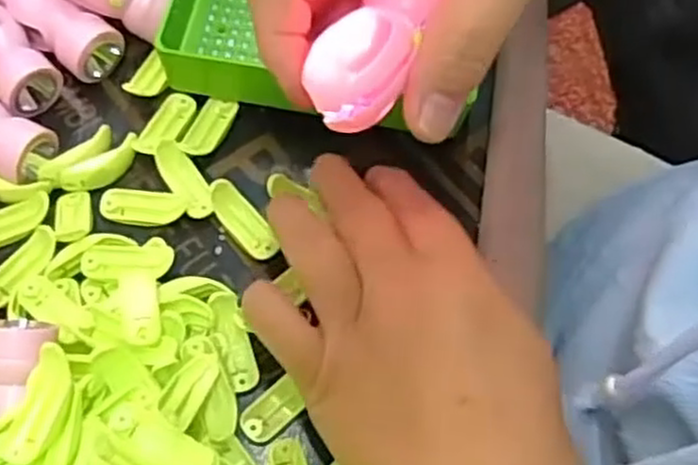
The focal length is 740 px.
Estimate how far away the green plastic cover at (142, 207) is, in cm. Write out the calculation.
Opposite edges: (99, 204), (185, 212)
Actual size ≈ 4.0 cm
Size in pixels = sqrt((185 - 99)^2 + (212 - 204)^2) = 86 px
Distance from the camera = focal length * actual size / size in pixels = 740 * 4.0 / 86 = 34.4 cm
